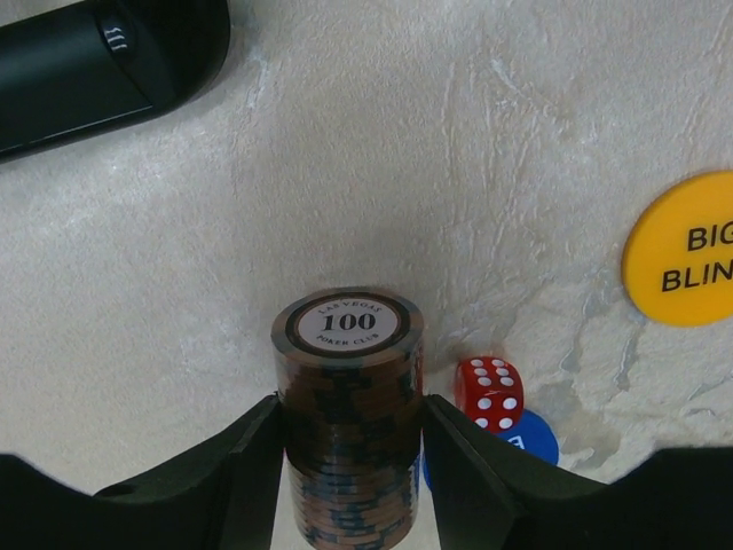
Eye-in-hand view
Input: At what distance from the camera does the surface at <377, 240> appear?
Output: 143 millimeters
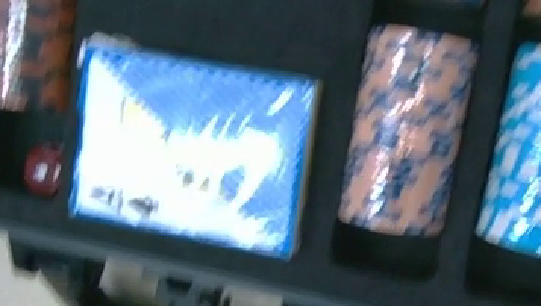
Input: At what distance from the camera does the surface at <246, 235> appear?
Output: 254 millimeters
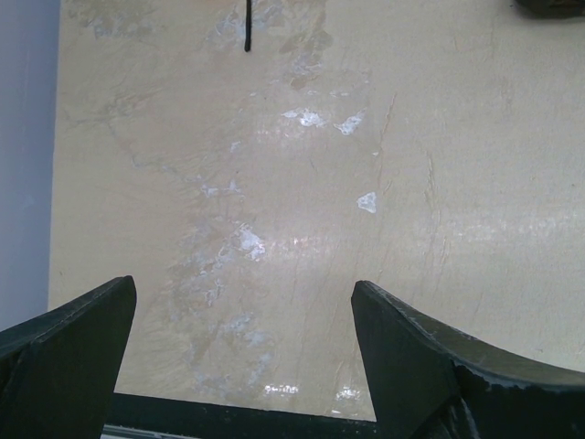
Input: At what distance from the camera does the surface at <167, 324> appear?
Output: 373 millimeters
